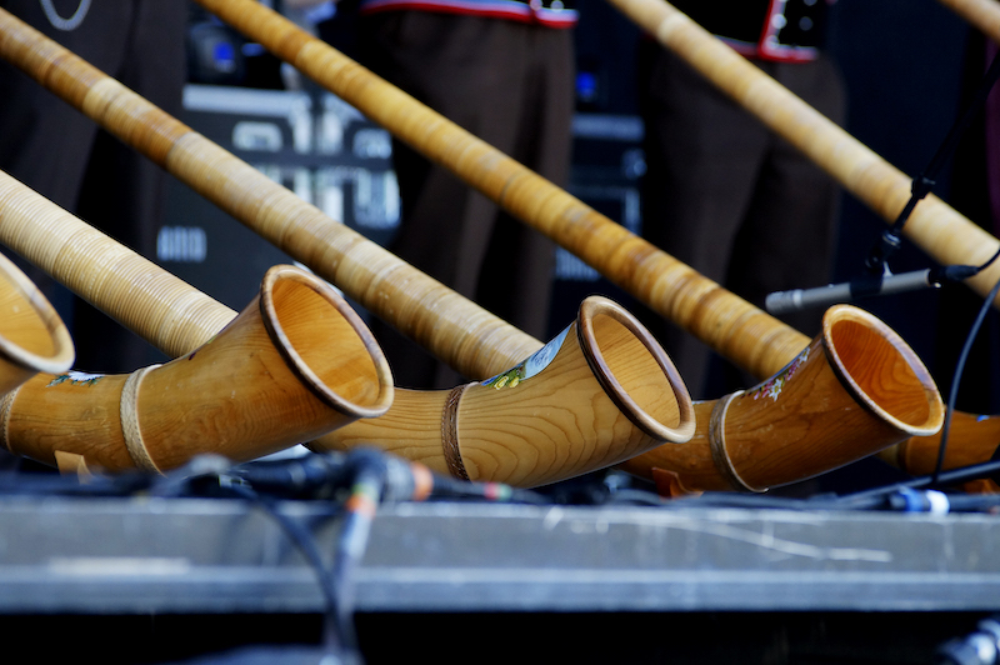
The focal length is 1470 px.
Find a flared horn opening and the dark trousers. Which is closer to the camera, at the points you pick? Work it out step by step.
Flared horn opening: pixel (326, 343), depth ≈ 153.5 cm
Dark trousers: pixel (449, 210), depth ≈ 263.9 cm
Comparison: 153.5 < 263.9
Closer: flared horn opening
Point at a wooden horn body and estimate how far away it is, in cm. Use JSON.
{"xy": [546, 409], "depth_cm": 155.3}
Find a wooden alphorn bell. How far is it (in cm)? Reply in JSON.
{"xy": [806, 413], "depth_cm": 167.8}
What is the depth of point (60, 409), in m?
1.578
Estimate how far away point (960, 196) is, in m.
3.193
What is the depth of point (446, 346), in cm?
179.4
